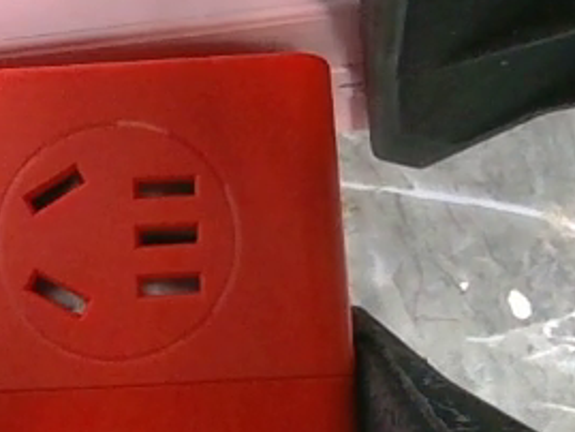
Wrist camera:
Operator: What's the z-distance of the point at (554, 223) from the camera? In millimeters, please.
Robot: 259 millimeters.
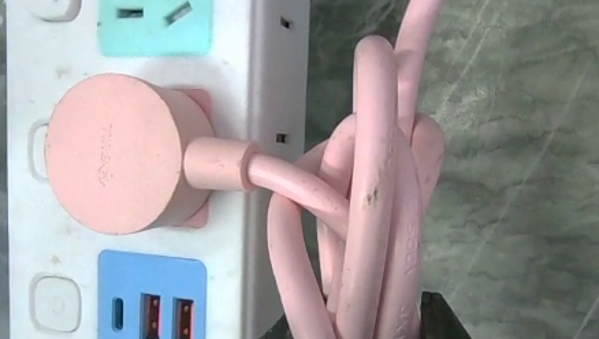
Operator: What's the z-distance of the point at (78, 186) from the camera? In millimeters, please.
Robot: 146 millimeters.
